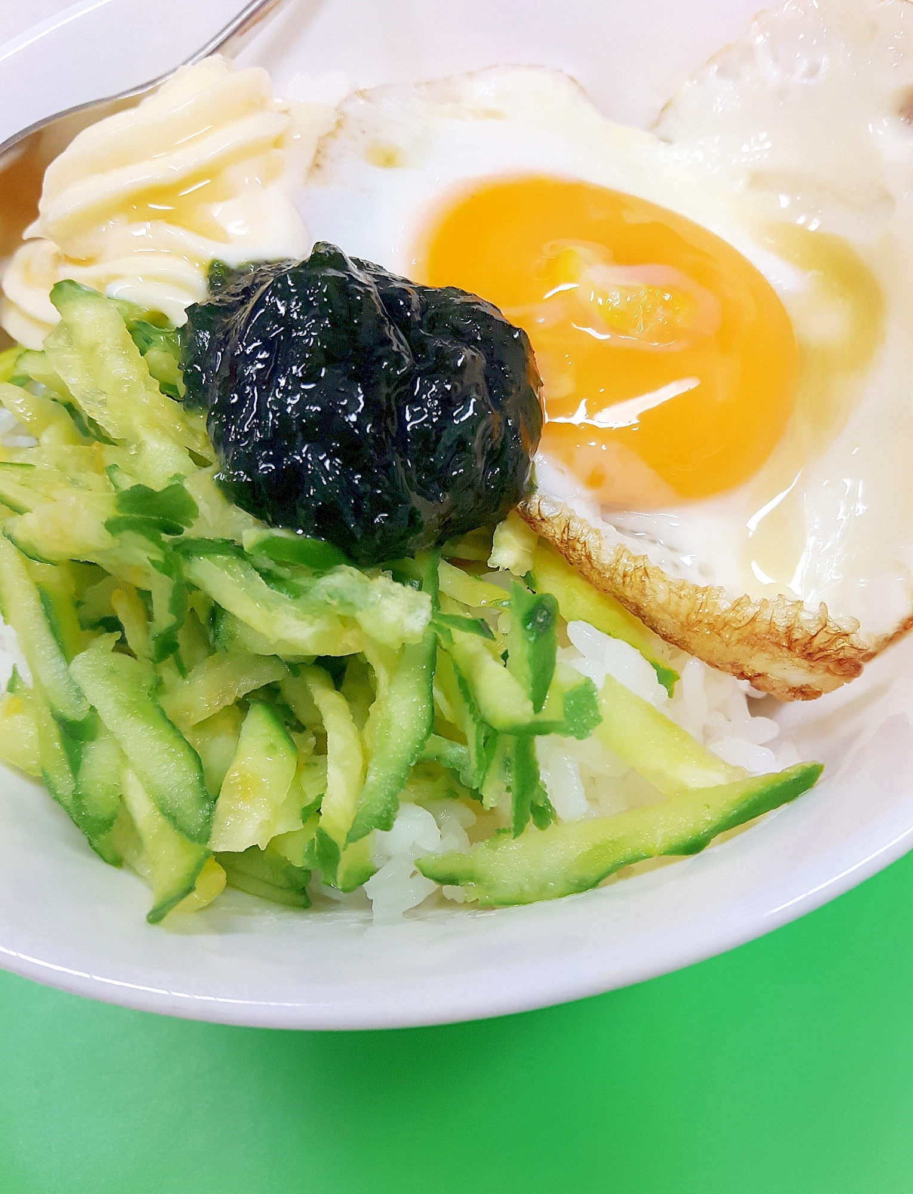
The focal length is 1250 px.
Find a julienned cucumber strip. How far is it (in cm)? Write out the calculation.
Pixel: (610, 842)
Opposite edges: (435, 881), (814, 781)
Size in pixels = √((814 − 435)² + (881 − 781)²) = 392 px
Physical size ≈ 3.5 cm
Distance = focal length × physical size ÷ size in pixels = 1250 × 3.5 ÷ 392 = 11.2 cm
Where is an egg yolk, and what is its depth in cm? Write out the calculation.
Pixel: (628, 332)
Opposite edges: (474, 192), (764, 457)
Size in pixels = √((764 − 474)² + (457 − 192)²) = 393 px
Physical size ≈ 4.6 cm
Distance = focal length × physical size ÷ size in pixels = 1250 × 4.6 ÷ 393 = 14.6 cm
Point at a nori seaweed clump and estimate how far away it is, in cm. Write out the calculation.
Pixel: (360, 401)
Opposite edges: (181, 330), (529, 469)
Size in pixels = √((529 − 181)² + (469 − 330)²) = 375 px
Physical size ≈ 3.6 cm
Distance = focal length × physical size ÷ size in pixels = 1250 × 3.6 ÷ 375 = 12.0 cm
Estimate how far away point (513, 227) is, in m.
0.15
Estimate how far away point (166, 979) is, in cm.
10.1
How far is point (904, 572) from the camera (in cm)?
13.4
